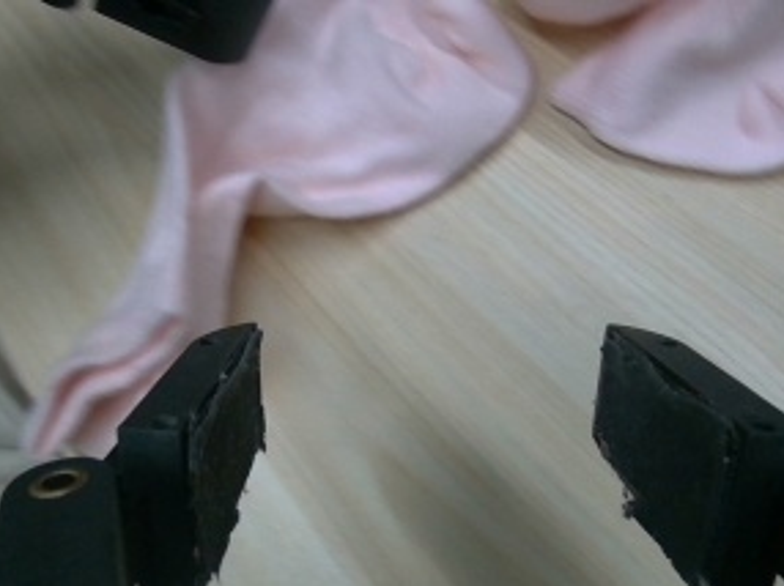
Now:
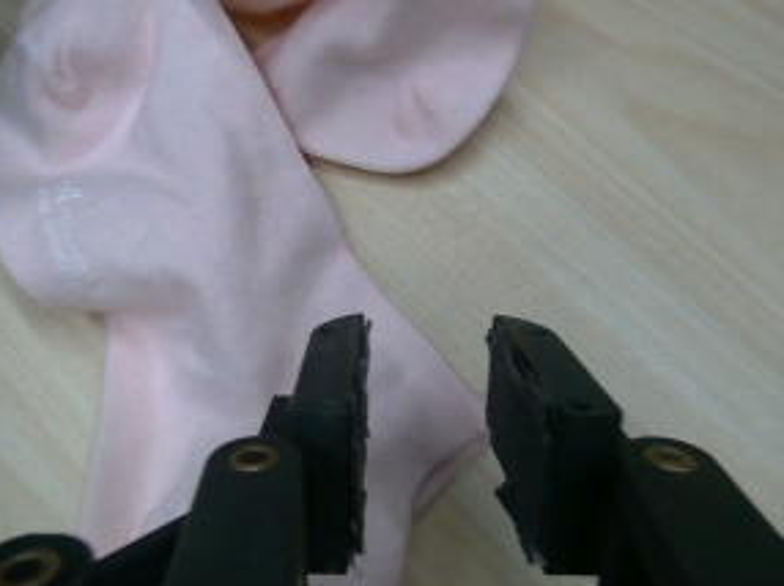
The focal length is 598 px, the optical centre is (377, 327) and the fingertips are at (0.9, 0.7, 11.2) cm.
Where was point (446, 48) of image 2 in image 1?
out of view
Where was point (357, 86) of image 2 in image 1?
[697, 88]
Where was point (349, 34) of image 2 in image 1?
[704, 35]
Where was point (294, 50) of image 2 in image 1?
[638, 55]
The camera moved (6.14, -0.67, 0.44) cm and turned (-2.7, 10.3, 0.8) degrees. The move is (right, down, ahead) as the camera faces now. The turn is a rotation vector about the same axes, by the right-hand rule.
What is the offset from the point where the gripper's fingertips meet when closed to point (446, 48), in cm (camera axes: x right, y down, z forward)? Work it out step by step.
Same point in image 1: out of view, so can't triangulate
Depth: about 16.3 cm
Right of the camera = (x - centre x) * depth / focal length = (446 - 377) * 16.3 / 598 = 1.9 cm
Down from the camera = (y - centre y) * depth / focal length = (48 - 327) * 16.3 / 598 = -7.6 cm
Offset = (right, down, depth) - fingertips = (1.9, -7.6, 16.3) - (0.9, 0.7, 11.2) = (1.0, -8.3, 5.1) cm
Between the fingers? no
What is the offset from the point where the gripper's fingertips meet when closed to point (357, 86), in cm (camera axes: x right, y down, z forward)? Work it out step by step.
Same point in image 1: (697, 88)
Lens distortion: small
With the camera's turn undone = (697, 88) rotated by (2.7, -10.3, -0.8) degrees = (571, 70)
Disparity in x = 571 - 357 = 214 px
Pixels from centre = 571 - 377 = 194 px
Depth = (focal length * move right - pixels from centre * move ahead) / disparity = (598 * 6.14 - 194 * 0.44) / 214 = (3671.72 - 85.36) / 214 = 3586.36 / 214 = 16.8 cm
Right of the camera = (x - centre x) * depth / focal length = (357 - 377) * 16.8 / 598 = -0.6 cm
Down from the camera = (y - centre y) * depth / focal length = (86 - 327) * 16.8 / 598 = -6.8 cm
Offset = (right, down, depth) - fingertips = (-0.6, -6.8, 16.8) - (0.9, 0.7, 11.2) = (-1.5, -7.5, 5.6) cm
Between the fingers? no
